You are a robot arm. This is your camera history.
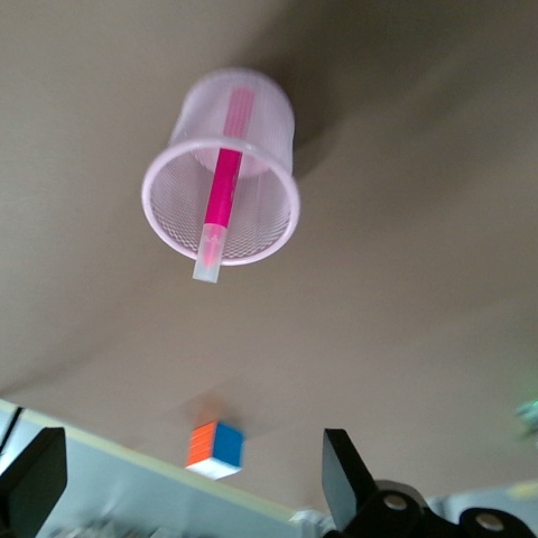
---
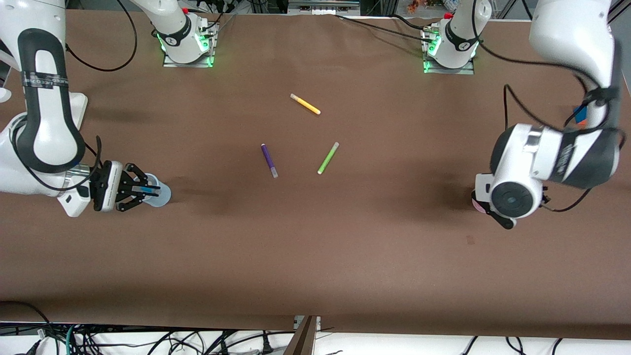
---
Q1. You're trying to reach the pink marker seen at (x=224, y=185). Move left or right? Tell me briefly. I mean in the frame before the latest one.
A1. The pink marker seen at (x=224, y=185)? right.

